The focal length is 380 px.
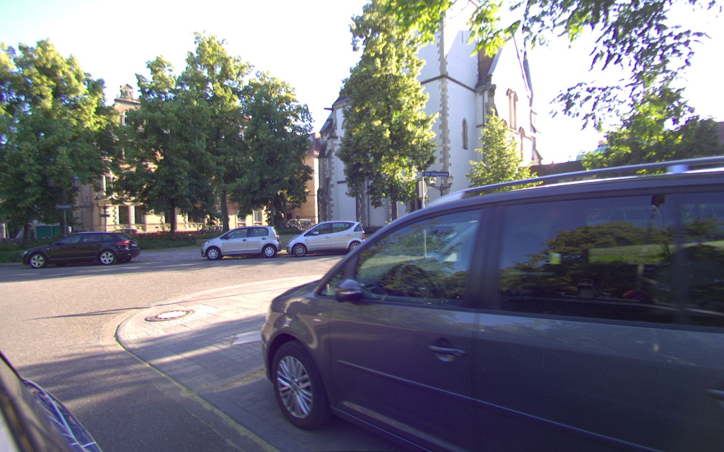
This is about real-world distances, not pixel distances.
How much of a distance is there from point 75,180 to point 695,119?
26801 mm

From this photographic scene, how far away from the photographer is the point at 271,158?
22.0m

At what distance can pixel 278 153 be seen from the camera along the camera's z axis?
22588 mm

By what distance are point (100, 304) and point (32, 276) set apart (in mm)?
7300

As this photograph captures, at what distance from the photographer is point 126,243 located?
16.2 metres

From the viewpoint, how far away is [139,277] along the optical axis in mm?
11555

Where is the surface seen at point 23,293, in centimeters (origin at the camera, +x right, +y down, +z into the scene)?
(-827, 165, 933)

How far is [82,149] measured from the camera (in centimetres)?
2273

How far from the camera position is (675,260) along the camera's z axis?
1.64 m

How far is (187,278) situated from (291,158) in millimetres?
11321

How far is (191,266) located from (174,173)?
37.4 feet

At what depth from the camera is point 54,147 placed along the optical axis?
19664 mm

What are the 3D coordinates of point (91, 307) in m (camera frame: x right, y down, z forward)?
(-5.28, 1.60, 7.51)

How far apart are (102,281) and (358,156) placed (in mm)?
15238

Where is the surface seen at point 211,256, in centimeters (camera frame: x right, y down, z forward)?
(-633, 135, 1642)

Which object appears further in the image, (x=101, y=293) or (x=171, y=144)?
(x=171, y=144)

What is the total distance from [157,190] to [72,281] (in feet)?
41.3

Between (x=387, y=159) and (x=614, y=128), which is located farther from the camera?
(x=387, y=159)

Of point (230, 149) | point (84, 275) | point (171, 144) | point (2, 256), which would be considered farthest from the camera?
point (230, 149)

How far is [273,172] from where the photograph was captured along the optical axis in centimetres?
2191

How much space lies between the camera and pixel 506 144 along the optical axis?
24.2 meters

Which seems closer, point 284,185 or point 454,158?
point 284,185

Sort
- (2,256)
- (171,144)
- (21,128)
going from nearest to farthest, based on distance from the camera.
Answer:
(2,256) < (21,128) < (171,144)
